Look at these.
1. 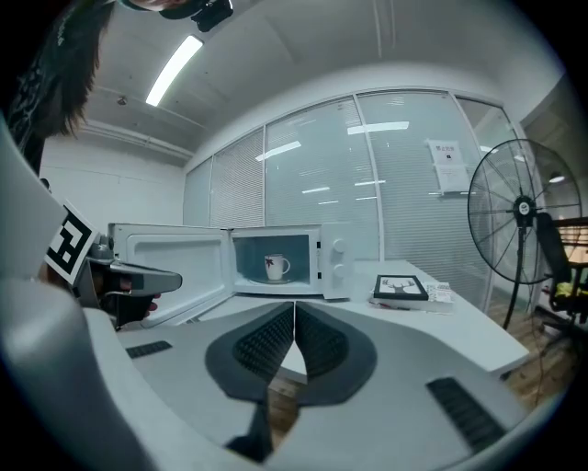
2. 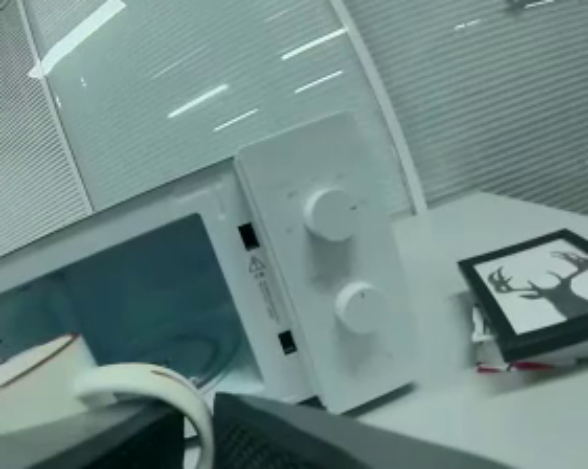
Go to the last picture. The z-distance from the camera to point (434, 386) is 0.29m.
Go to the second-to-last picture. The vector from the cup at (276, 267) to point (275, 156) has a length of 1.31m.
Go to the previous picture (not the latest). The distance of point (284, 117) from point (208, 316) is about 1.90m.
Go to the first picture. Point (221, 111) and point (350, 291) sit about 3.30m from each other.
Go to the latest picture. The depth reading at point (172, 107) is 0.95m.
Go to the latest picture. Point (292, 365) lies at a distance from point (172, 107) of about 0.94m.
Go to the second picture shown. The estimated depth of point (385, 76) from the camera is 0.88m.
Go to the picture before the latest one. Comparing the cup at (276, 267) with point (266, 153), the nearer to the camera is the cup at (276, 267).
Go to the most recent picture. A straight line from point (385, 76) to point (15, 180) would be 1.55m long.
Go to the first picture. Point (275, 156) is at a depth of 1.39m.
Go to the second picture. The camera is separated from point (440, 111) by 0.89m.
